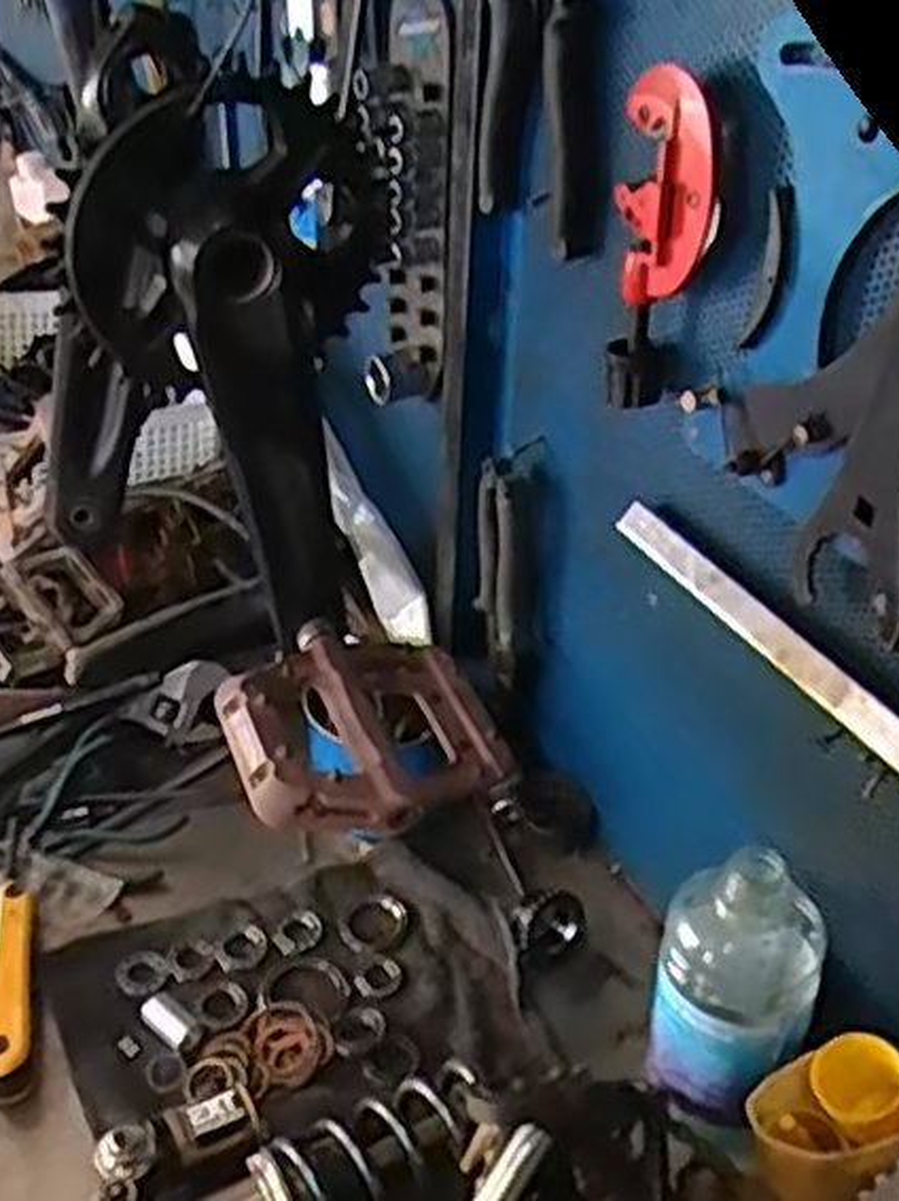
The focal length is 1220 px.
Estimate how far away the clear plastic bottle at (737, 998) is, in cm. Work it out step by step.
Endpoints: (762, 846), (710, 1114)
Physical size: about 13.2 cm
Apparent size = sqrt((762 - 710)^2 + (1114 - 846)^2) = 273 px
Distance from the camera = focal length * physical size / apparent size = 1220 * 13.2 / 273 = 59.0 cm
